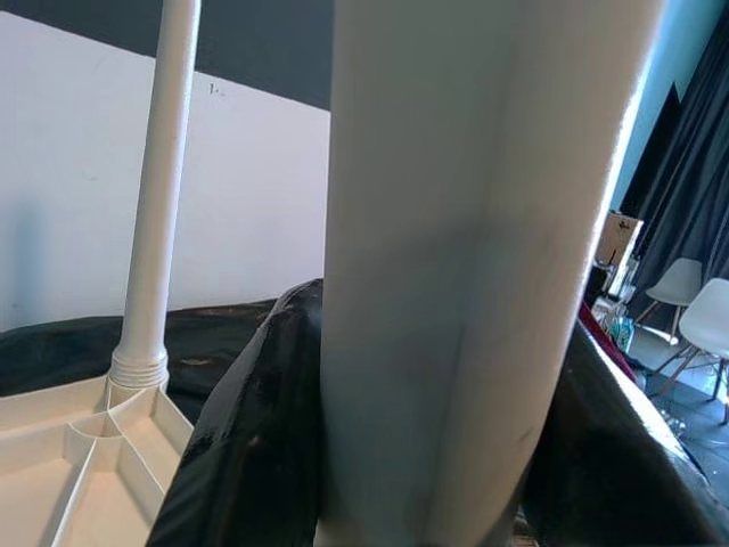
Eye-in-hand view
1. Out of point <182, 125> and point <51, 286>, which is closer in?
point <182, 125>
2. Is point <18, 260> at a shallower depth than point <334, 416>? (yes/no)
no
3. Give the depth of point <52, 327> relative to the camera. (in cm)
50.5 cm
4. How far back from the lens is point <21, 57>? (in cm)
42.0 cm
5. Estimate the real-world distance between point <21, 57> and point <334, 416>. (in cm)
52.2 cm
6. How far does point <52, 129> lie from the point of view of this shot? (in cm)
45.3 cm
